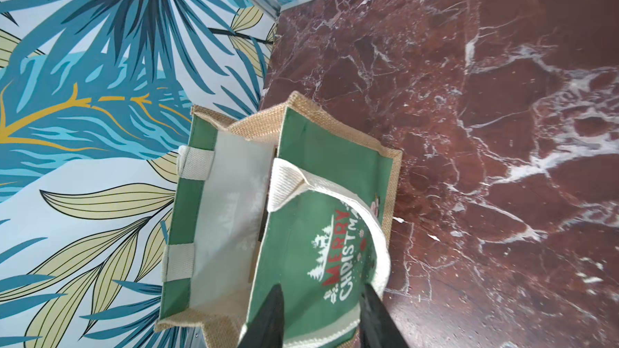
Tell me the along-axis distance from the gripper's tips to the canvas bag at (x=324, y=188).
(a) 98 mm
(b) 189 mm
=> (a)
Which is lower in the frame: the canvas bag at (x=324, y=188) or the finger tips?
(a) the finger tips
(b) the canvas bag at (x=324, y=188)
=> (a)
